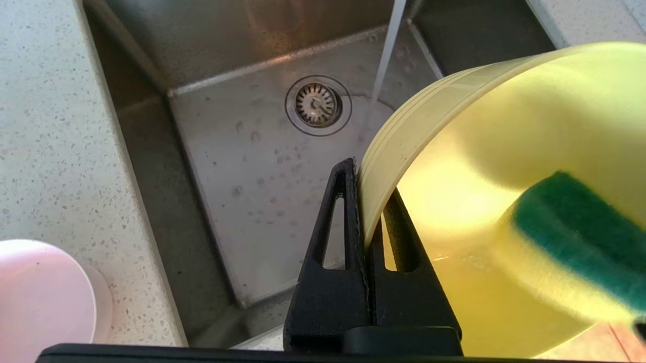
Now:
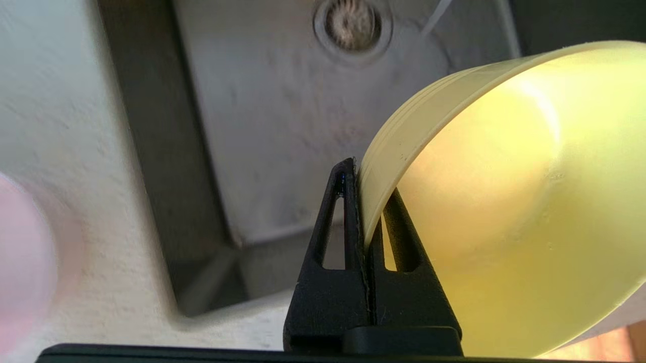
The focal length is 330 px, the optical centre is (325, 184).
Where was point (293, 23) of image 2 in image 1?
[270, 112]
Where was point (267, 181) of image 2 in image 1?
[263, 244]
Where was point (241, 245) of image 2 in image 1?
[245, 305]
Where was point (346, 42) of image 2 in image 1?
[315, 120]
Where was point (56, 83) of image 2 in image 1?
[91, 181]
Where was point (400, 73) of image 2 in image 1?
[364, 136]
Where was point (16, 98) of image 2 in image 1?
[63, 196]
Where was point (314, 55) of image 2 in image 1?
[290, 134]
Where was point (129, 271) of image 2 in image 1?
[150, 321]
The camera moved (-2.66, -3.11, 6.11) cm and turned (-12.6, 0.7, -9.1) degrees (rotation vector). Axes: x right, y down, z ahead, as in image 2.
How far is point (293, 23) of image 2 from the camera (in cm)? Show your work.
In image 1: (270, 112)
Lens distortion: small
With the camera's turn undone = (270, 112) rotated by (12.6, -0.7, 9.1) degrees = (280, 22)
Disparity in x = 280 - 293 = -13 px
Pixels from centre = 280 - 325 = -45 px
Depth = (focal length · move right - pixels from centre · move ahead) / disparity = (330 · (-2.66) - (-45) · 6.11) / (-13) = (-877.8 - (-274.95)) / (-13) = -602.85 / (-13) = 46.4 cm
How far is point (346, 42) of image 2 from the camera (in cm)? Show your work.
In image 1: (315, 120)
Lens distortion: small
With the camera's turn undone = (315, 120) rotated by (12.6, -0.7, 9.1) degrees = (327, 39)
Disparity in x = 327 - 346 = -19 px
Pixels from centre = 327 - 325 = 2 px
Depth = (focal length · move right - pixels from centre · move ahead) / disparity = (330 · (-2.66) - 2 · 6.11) / (-19) = (-877.8 - 12.22) / (-19) = -890.02 / (-19) = 46.8 cm
